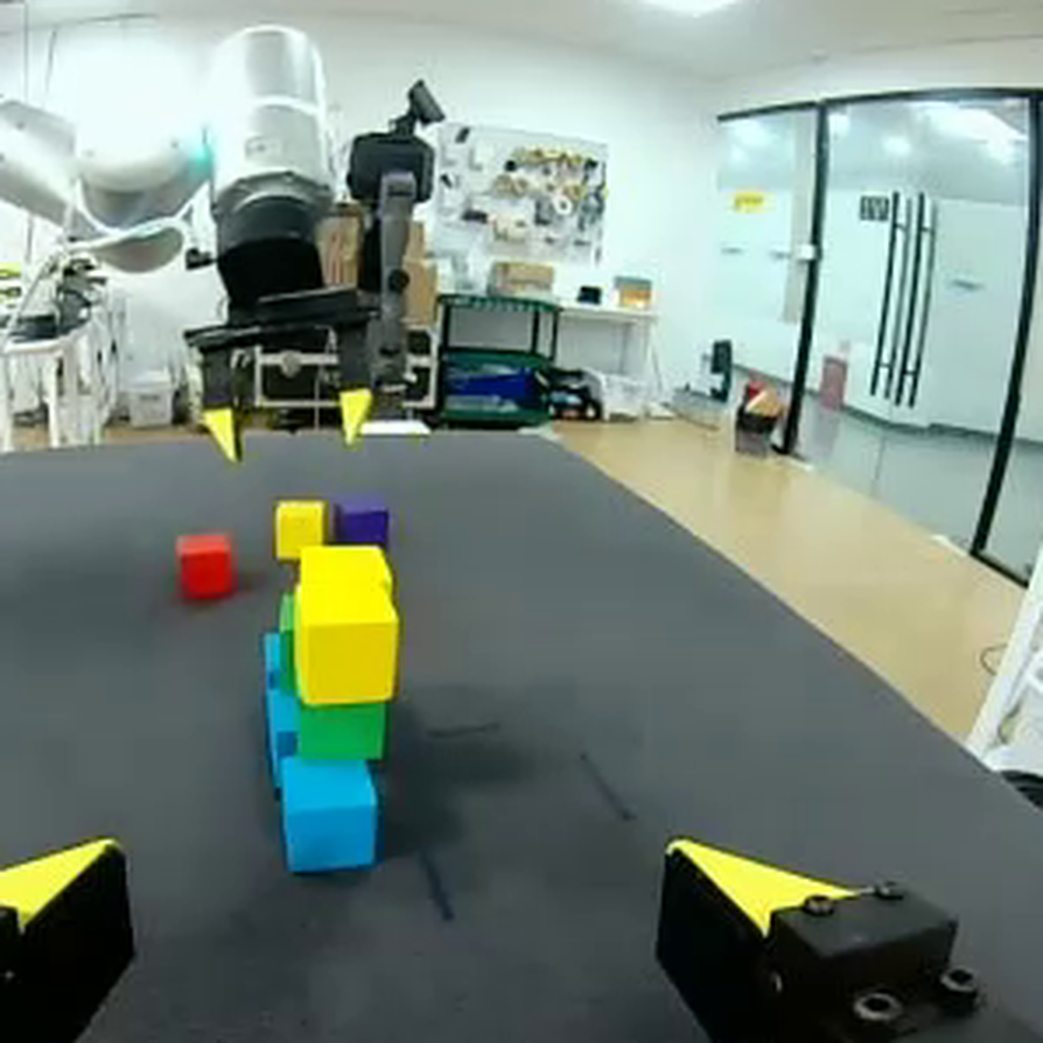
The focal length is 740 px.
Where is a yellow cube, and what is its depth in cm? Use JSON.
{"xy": [348, 621], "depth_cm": 22.6}
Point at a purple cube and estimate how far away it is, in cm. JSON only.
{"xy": [355, 516], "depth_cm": 49.4}
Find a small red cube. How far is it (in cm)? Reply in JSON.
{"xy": [208, 558], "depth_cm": 42.1}
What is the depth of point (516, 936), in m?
0.222
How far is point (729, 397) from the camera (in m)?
4.576
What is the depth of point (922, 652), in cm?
195.3
